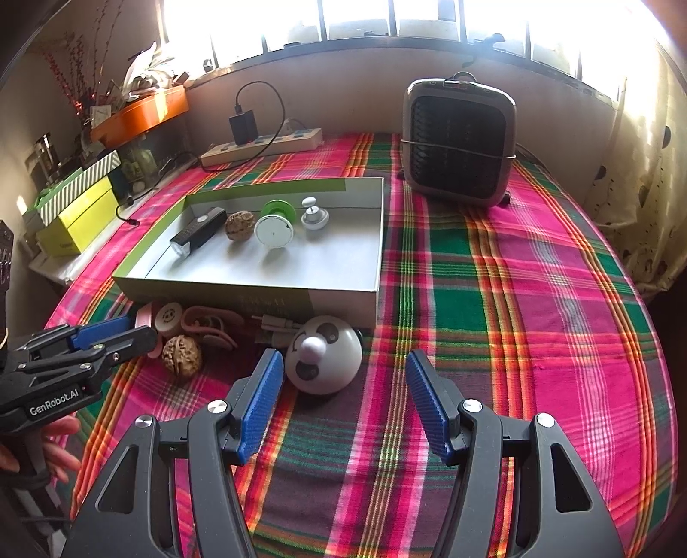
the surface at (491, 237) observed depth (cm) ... 21.2
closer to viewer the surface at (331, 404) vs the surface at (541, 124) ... surface at (331, 404)
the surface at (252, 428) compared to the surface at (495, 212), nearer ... surface at (252, 428)
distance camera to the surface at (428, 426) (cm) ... 8.0
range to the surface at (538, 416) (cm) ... 6.1
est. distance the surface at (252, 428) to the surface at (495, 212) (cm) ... 28.6
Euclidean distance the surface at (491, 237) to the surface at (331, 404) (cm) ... 19.6
